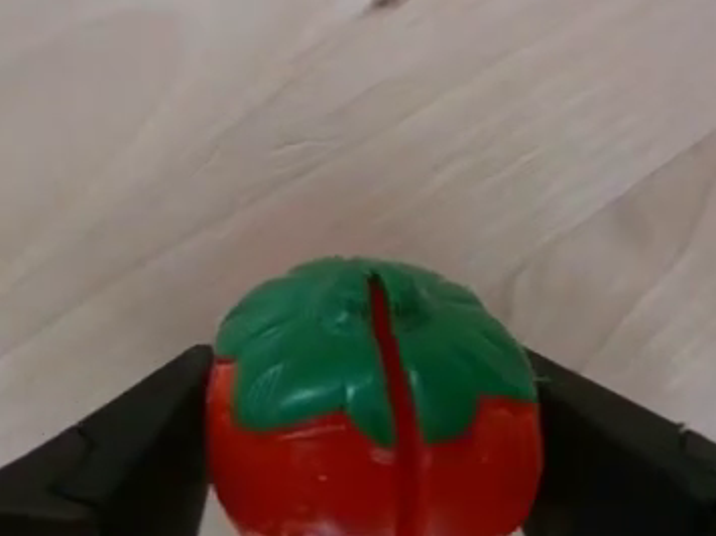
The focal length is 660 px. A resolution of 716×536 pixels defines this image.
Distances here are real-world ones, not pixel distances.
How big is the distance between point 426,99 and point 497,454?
0.06 metres

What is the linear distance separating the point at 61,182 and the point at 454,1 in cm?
7.2

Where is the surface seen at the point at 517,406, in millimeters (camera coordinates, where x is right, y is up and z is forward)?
(18, -16, 79)

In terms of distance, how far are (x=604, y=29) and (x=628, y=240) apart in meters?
0.04

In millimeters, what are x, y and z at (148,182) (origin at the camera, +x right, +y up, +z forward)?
(-35, 14, 105)

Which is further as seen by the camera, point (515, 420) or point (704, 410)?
point (704, 410)

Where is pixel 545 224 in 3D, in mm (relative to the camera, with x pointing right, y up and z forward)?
(31, 7, 114)

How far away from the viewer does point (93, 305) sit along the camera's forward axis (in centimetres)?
10.6

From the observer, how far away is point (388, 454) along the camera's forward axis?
73mm

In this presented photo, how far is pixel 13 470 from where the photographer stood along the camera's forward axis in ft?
0.19

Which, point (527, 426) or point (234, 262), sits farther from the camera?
point (234, 262)

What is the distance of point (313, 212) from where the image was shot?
0.11 meters

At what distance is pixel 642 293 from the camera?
11.6cm

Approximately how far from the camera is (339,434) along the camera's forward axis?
74mm

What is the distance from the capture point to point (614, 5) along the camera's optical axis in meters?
0.11

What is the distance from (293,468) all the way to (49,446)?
0.03 metres

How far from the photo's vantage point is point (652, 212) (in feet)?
0.38

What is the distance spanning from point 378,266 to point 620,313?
0.169 ft

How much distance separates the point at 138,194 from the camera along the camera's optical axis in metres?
0.10

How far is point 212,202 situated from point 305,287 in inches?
1.20
